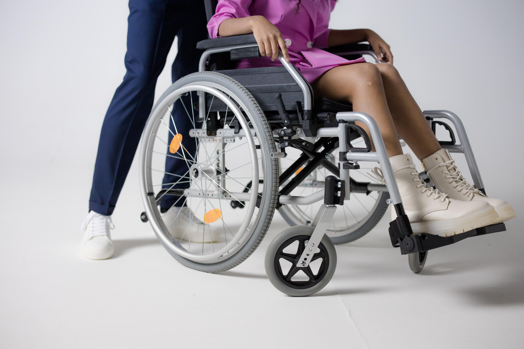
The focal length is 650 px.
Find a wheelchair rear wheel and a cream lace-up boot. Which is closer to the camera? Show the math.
Wheelchair rear wheel: at (207, 173), depth ≈ 202.0 cm
Cream lace-up boot: at (434, 204), depth ≈ 163.7 cm
Depths: 163.7 < 202.0
Closer: cream lace-up boot
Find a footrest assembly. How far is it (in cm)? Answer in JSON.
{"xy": [442, 240], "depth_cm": 159.3}
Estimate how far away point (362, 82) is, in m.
1.729
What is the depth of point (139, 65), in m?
2.141
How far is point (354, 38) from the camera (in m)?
2.264
